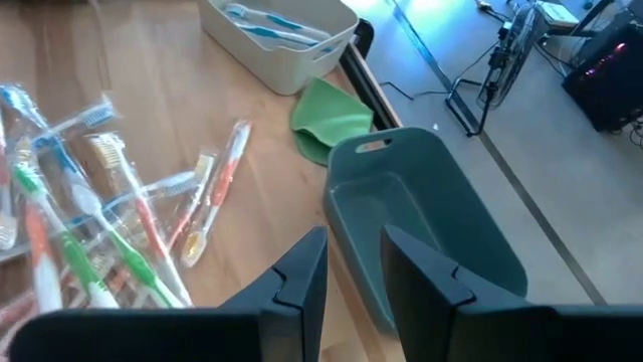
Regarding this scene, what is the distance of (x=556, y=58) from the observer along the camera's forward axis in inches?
100.66

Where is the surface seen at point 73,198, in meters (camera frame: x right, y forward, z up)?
(-0.212, 0.269, -0.014)

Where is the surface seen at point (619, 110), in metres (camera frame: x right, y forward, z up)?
(1.898, 2.098, 0.464)

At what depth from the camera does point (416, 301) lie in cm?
7.4

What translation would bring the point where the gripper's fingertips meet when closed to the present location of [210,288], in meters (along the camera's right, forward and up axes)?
(-0.117, 0.187, -0.079)

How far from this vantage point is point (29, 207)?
0.260 m

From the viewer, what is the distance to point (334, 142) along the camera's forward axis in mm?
394

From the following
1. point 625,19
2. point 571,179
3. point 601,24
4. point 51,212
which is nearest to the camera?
point 51,212

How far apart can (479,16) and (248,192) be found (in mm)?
2860

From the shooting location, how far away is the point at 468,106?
1.915 m

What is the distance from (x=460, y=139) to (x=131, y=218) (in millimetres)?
1770

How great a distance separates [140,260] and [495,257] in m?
0.327

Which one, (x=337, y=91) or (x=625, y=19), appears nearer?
(x=337, y=91)

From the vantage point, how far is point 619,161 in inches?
82.94

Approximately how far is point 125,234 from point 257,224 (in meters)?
0.119

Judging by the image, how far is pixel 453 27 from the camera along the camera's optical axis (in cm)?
235.3

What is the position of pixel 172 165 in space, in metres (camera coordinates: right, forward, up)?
(-0.164, 0.344, 0.017)

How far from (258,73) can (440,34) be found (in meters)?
2.217

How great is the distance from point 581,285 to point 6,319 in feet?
6.412

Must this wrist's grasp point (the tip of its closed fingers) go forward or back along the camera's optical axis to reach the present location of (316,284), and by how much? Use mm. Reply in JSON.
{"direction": "back", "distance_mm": 33}

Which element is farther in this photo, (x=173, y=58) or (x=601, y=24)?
(x=601, y=24)

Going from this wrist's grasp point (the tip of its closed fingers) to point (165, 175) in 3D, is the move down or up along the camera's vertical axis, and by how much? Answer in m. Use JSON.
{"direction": "up", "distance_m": 0.025}

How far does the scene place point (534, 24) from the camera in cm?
153.7

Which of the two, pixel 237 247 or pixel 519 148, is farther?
pixel 519 148

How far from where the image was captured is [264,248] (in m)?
0.328

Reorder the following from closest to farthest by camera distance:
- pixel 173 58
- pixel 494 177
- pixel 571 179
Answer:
1. pixel 173 58
2. pixel 494 177
3. pixel 571 179

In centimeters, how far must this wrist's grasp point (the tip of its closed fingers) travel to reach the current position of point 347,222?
25.9
